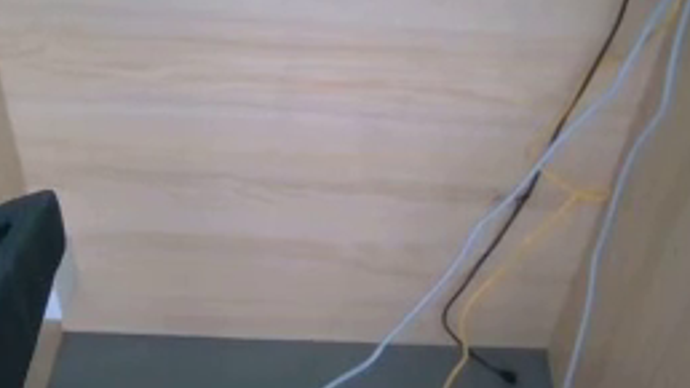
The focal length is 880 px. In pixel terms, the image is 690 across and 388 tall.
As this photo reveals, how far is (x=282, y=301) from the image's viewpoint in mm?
1294

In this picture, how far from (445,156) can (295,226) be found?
0.22 metres

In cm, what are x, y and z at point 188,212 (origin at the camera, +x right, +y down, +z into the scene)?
(-20.4, 2.7, 118.0)

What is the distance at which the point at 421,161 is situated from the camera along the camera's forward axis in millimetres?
1114

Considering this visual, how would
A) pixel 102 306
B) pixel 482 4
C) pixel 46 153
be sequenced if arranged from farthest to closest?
pixel 102 306, pixel 46 153, pixel 482 4

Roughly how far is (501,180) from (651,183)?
7.47 inches

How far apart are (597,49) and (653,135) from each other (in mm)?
115

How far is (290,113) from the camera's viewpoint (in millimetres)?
1068

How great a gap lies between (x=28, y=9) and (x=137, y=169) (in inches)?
9.44

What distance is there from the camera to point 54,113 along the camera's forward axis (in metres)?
1.07

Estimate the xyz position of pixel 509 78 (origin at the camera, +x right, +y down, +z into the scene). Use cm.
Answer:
(18.5, -12.7, 103.0)

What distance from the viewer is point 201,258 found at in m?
1.24

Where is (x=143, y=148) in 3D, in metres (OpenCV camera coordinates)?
(-0.247, -0.053, 1.108)

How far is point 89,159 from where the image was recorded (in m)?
1.12

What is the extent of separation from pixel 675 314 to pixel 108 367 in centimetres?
78.1

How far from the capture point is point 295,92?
104.6 centimetres

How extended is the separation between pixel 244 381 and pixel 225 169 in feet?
1.11

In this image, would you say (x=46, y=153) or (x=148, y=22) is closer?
(x=148, y=22)

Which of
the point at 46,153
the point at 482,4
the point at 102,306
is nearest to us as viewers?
the point at 482,4

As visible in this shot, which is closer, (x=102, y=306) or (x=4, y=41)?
(x=4, y=41)

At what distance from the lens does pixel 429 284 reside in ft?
4.15

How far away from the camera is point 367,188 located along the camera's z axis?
3.753ft
